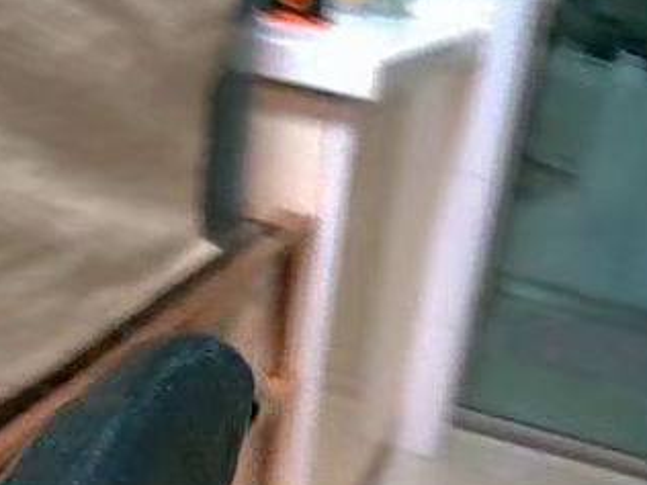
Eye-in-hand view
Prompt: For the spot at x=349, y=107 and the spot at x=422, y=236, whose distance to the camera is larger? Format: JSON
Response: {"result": "spot at x=422, y=236"}

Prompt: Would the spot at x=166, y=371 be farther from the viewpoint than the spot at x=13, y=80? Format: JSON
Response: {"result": false}

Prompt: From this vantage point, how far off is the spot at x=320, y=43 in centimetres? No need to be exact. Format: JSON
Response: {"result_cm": 81}

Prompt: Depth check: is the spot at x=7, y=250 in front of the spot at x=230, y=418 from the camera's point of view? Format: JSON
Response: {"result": false}

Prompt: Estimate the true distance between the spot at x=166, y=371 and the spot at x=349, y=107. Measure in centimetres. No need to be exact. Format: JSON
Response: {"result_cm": 74}

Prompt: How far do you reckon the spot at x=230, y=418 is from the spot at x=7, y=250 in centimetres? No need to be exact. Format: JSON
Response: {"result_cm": 40}

